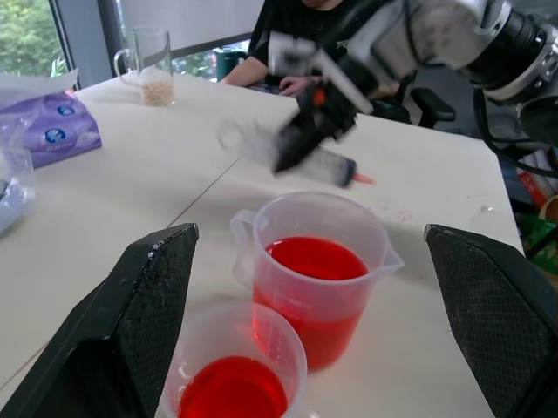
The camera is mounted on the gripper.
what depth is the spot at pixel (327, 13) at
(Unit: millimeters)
about 984 millimeters
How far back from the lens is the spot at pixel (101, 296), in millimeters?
about 62 millimeters
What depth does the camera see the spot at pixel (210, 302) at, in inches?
about 11.4 inches
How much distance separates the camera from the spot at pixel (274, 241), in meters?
about 0.269 meters
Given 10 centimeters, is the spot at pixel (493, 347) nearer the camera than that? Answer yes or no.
yes
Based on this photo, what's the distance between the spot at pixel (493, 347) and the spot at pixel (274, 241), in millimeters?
about 205 millimeters
